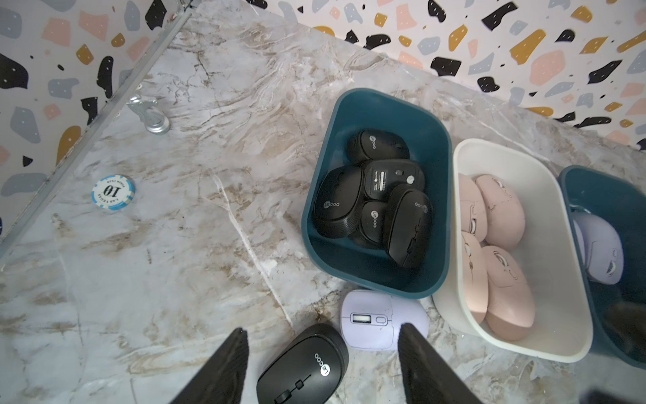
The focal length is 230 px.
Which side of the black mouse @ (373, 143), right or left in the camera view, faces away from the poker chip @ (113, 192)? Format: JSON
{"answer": "right"}
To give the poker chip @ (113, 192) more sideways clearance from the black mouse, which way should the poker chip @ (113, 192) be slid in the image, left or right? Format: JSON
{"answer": "left"}
